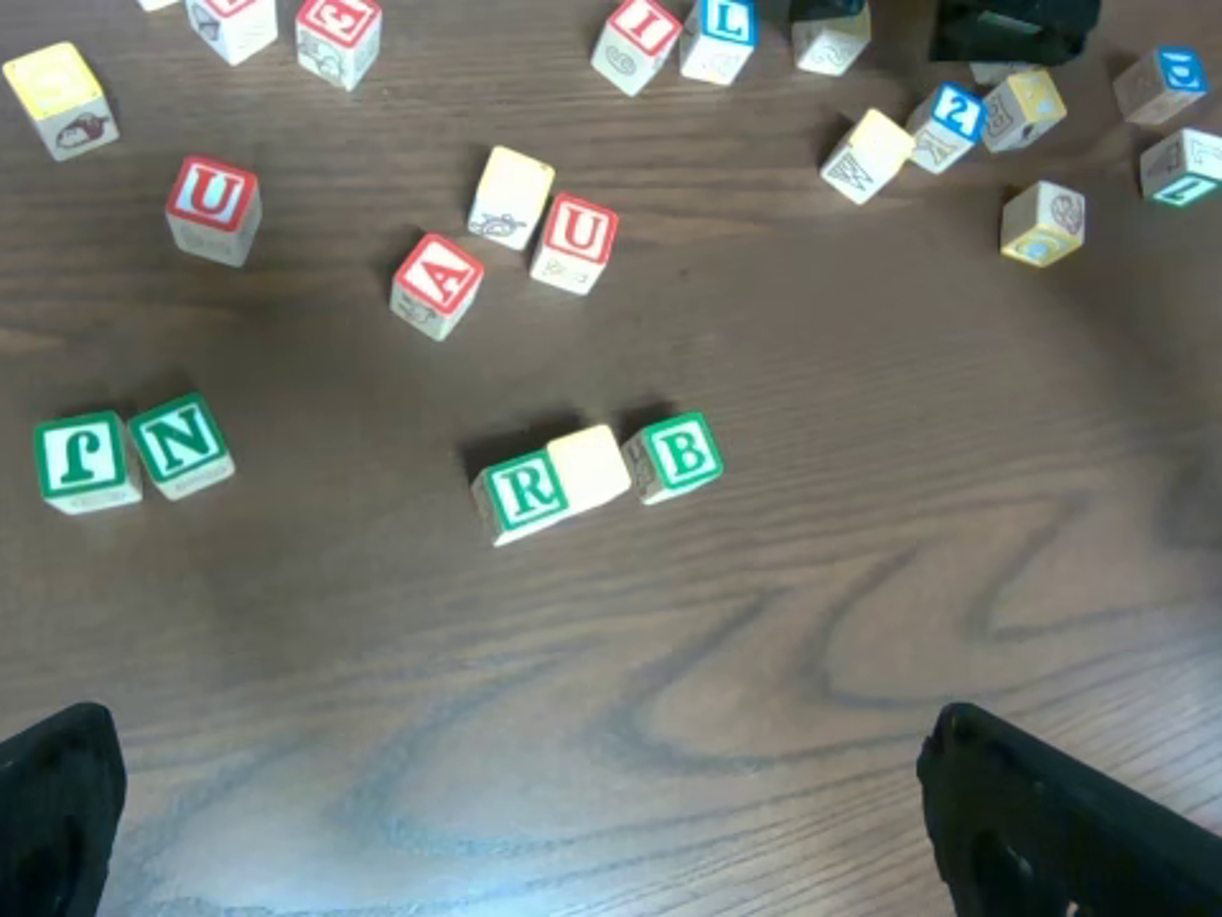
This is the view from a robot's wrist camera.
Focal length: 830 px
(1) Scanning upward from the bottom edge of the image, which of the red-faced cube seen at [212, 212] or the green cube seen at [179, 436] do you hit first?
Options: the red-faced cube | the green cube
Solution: the green cube
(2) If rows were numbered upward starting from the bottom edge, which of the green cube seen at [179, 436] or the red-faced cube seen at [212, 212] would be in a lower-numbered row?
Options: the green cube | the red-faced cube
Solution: the green cube
